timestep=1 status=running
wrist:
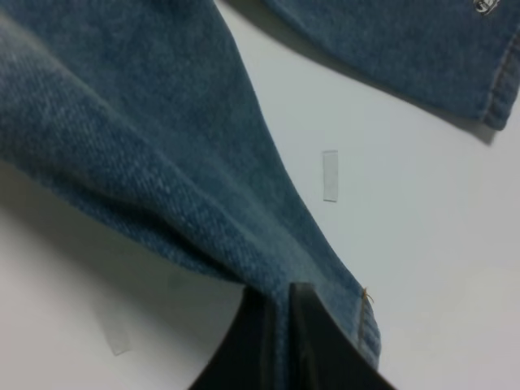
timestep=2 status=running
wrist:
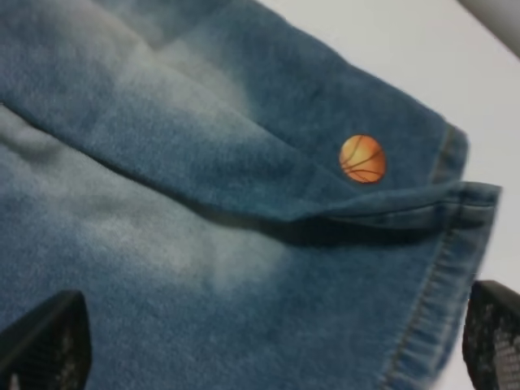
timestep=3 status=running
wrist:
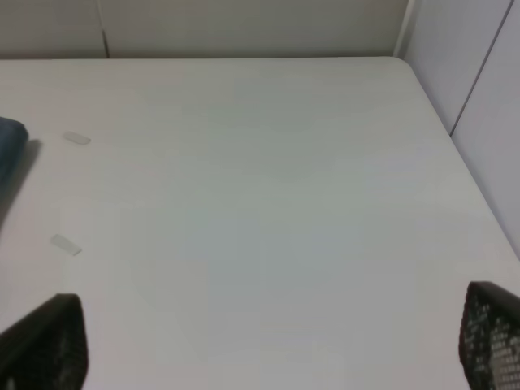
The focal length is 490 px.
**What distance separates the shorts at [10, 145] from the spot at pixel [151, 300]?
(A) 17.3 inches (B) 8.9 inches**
(B) 8.9 inches

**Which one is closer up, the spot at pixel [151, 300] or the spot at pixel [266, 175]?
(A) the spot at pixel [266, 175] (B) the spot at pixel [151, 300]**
(B) the spot at pixel [151, 300]

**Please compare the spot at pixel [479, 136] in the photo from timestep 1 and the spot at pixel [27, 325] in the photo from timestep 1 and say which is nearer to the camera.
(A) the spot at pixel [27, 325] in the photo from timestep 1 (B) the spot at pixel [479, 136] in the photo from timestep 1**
(A) the spot at pixel [27, 325] in the photo from timestep 1

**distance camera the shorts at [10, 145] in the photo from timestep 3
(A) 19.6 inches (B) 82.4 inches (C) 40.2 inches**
(A) 19.6 inches

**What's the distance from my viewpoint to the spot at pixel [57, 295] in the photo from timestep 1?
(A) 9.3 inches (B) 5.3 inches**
(A) 9.3 inches

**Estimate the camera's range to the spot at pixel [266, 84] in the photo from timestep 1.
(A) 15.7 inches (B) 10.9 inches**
(B) 10.9 inches

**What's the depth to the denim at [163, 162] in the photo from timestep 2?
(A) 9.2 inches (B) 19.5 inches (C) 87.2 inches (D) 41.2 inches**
(A) 9.2 inches

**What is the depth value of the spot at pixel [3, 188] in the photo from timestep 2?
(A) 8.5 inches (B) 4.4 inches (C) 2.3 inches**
(A) 8.5 inches

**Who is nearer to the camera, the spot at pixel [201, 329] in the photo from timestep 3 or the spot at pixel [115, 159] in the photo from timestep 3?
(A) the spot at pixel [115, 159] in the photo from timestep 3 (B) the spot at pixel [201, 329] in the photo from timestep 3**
(B) the spot at pixel [201, 329] in the photo from timestep 3

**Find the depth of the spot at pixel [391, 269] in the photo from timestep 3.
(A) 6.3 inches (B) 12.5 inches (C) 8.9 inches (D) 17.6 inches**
(D) 17.6 inches

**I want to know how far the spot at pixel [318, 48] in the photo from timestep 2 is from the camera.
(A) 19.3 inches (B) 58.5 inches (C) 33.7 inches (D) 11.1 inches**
(D) 11.1 inches

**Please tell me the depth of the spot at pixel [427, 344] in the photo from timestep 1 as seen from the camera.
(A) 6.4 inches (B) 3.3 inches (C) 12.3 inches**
(C) 12.3 inches

